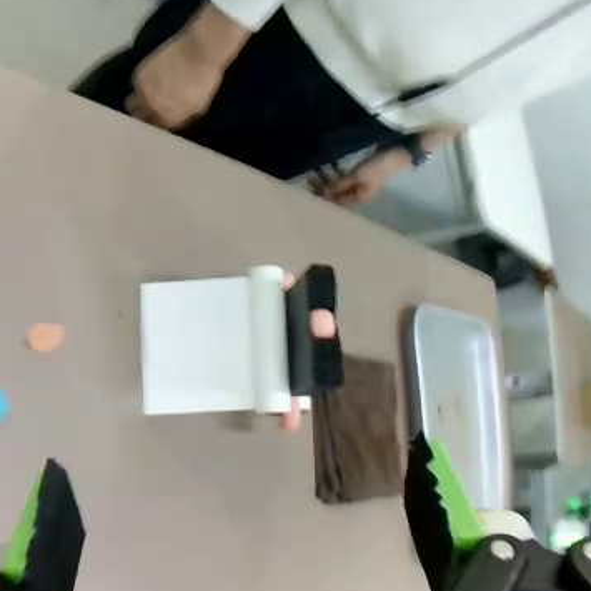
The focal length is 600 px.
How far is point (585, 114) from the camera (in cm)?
287.1
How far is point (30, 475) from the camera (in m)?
0.374
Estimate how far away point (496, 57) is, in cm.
55.2
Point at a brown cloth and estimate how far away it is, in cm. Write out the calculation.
Pixel: (357, 445)
Edge pixels: (350, 356), (360, 499)
Span in the image = sqrt((360 - 350)^2 + (499 - 356)^2) = 143 px
True span: about 16.0 cm
Depth = focal length * true span / span in the image = 600 * 16.0 / 143 = 67.1 cm
